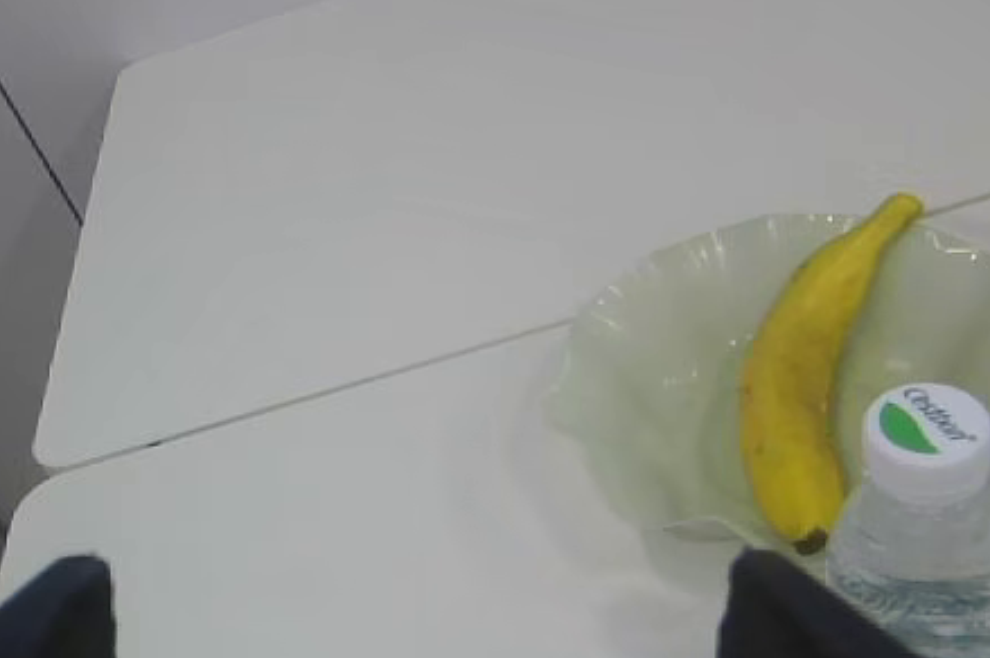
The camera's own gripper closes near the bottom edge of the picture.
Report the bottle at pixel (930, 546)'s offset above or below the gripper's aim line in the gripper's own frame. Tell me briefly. It's 9.4 cm down.
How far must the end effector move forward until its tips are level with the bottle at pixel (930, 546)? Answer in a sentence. Ignoring sideways offset, the bottle at pixel (930, 546) is ahead of the fingertips along the tool axis by 17.2 cm.
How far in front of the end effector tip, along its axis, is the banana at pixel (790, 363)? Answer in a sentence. Projected onto the approach axis, the distance from the fingertips to the banana at pixel (790, 363) comes to 37.6 cm.
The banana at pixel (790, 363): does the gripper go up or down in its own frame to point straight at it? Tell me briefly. Move the gripper down.
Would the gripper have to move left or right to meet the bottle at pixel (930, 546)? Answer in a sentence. Measured against the claw, the bottle at pixel (930, 546) lies right.
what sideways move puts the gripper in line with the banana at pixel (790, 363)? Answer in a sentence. For the fingers to line up with the banana at pixel (790, 363), the hand should shift 17.8 cm right.
